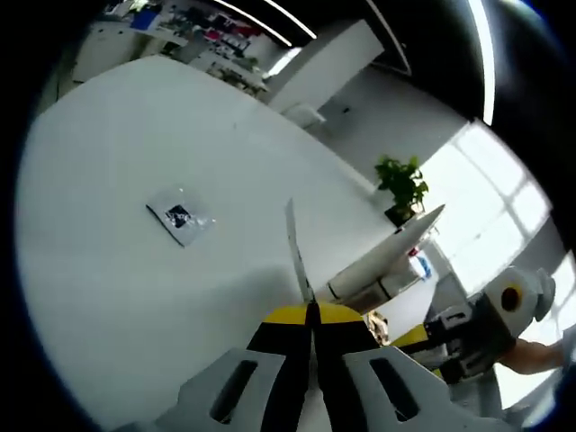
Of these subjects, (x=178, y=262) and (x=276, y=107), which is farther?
(x=276, y=107)

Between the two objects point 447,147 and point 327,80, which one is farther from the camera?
point 327,80

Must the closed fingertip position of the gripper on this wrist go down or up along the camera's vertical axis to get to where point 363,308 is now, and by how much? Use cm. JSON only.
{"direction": "down", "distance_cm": 4.8}

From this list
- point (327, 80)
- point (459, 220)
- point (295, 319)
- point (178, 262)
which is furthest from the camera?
point (327, 80)

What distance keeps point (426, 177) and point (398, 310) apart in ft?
7.517

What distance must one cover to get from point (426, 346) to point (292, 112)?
1237mm

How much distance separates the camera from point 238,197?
0.252 metres

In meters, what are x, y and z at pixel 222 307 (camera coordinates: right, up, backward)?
(-0.071, -0.073, -0.139)

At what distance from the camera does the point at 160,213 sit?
145 mm

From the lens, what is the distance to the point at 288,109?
39.75 inches

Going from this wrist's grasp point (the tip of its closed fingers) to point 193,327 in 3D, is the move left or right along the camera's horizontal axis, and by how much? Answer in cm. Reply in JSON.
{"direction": "left", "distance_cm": 8.3}

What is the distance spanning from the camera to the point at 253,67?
10.084 feet

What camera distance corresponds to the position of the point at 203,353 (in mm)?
100

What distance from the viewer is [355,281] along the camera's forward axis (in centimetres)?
19.1

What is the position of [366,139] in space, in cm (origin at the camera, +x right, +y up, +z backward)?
(89.5, 121.8, -256.1)

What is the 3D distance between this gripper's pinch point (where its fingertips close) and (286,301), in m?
0.077

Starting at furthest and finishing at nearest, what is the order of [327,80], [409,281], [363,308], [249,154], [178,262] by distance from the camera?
[327,80]
[249,154]
[363,308]
[409,281]
[178,262]

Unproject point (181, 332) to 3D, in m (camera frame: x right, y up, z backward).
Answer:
(-0.092, -0.081, -0.099)

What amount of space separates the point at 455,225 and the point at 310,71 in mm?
2682

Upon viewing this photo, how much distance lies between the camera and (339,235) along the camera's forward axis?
0.406 meters

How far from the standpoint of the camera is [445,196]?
189.0 cm

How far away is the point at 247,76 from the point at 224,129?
2.162 metres

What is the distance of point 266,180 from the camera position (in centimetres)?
34.0

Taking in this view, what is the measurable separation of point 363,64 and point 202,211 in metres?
3.067

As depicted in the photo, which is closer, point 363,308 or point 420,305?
point 363,308

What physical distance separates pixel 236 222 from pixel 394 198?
35.19 inches

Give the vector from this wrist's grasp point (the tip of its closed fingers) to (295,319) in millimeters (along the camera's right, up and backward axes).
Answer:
(-3, 1, 36)
